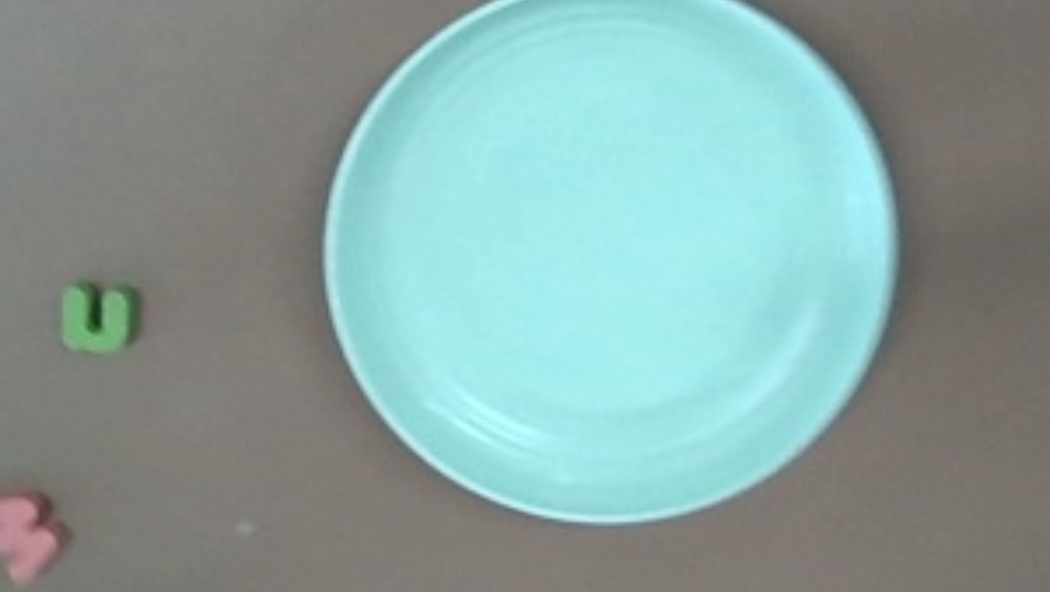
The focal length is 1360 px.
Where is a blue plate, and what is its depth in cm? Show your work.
Location: (614, 246)
Edge pixels: (327, 248), (894, 248)
Size in the image = 894 - 327 = 567 px
Actual size: about 19.9 cm
Distance from the camera = focal length * actual size / size in the image = 1360 * 19.9 / 567 = 47.7 cm
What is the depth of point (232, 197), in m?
0.489
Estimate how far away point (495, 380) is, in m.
0.503
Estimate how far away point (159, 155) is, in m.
0.484
